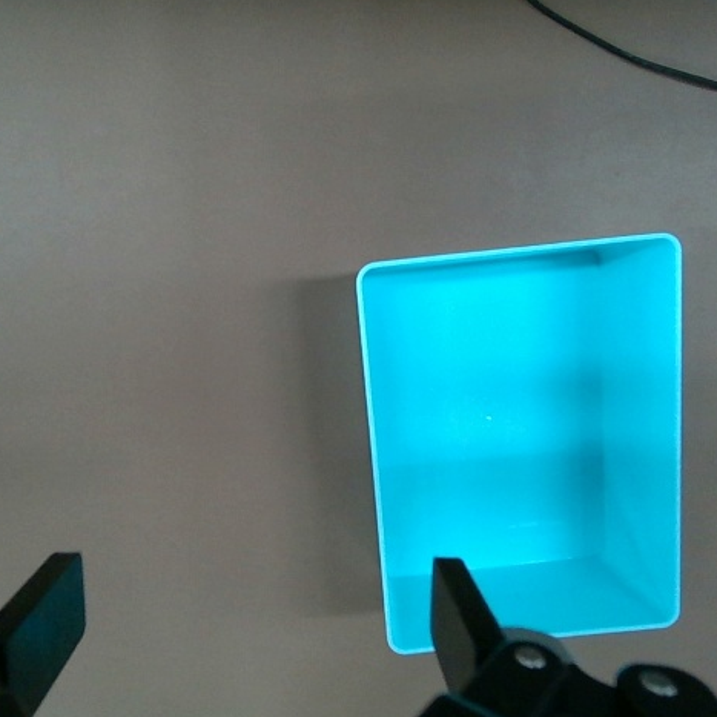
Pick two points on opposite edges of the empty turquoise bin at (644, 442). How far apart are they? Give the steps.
True size ~ 24.9 cm
Edge pixels: (372, 458), (681, 430)
Size in the image = sqrt((681 - 372)**2 + (458 - 430)**2) = 310 px
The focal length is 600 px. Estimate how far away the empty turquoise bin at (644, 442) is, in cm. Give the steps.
Distance from the camera = focal length * true size / size in the image = 600 * 24.9 / 310 = 48.2 cm
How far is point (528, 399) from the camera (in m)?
0.542
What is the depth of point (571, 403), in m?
0.543
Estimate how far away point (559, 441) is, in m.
0.548
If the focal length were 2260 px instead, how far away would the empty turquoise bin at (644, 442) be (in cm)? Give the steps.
Distance from the camera = focal length * true size / size in the image = 2260 * 24.9 / 310 = 181.5 cm
